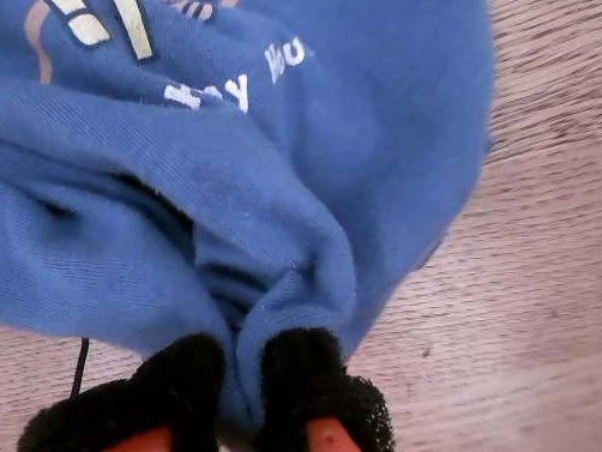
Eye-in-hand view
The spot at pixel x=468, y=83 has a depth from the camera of 14.4 centimeters.
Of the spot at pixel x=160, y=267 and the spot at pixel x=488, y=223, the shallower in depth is the spot at pixel x=160, y=267.
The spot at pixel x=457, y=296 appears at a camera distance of 15.7 centimeters.
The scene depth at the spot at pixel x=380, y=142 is 14.7 centimeters.
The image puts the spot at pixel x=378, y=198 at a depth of 14.1 centimeters.
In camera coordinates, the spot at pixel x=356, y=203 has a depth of 14.2 centimeters.
